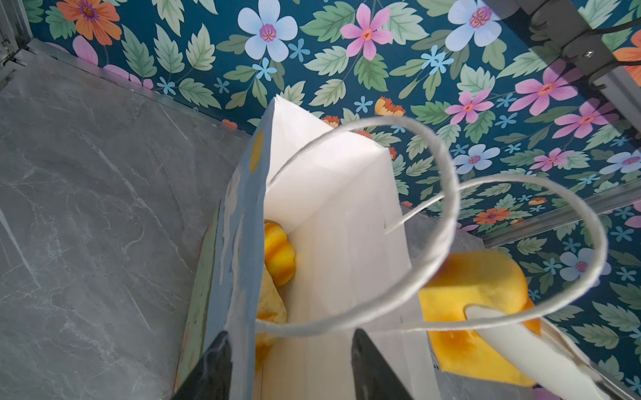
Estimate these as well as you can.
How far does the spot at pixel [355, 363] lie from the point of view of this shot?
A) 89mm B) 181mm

A)

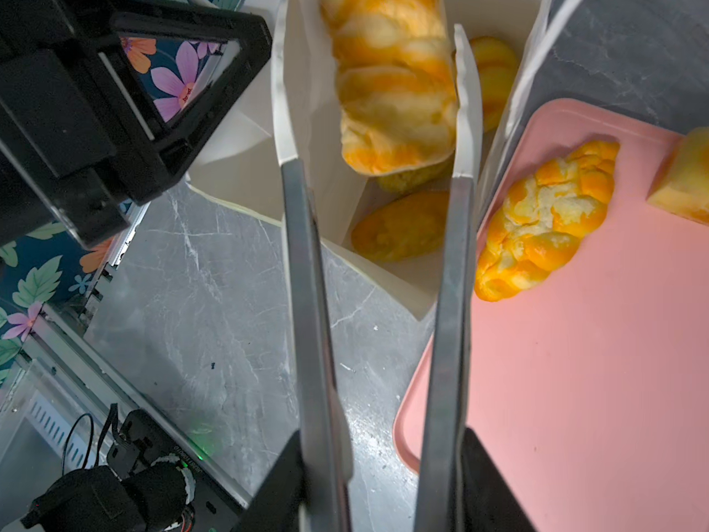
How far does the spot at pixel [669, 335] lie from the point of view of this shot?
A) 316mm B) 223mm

A)

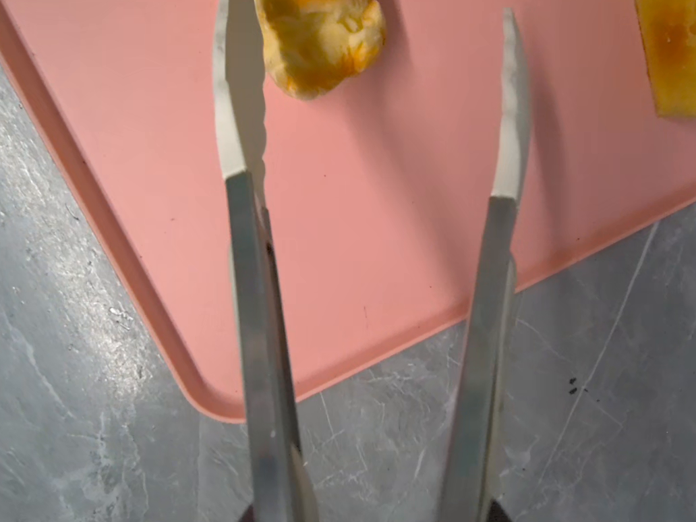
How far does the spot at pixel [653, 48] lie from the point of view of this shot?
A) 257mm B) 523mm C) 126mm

A)

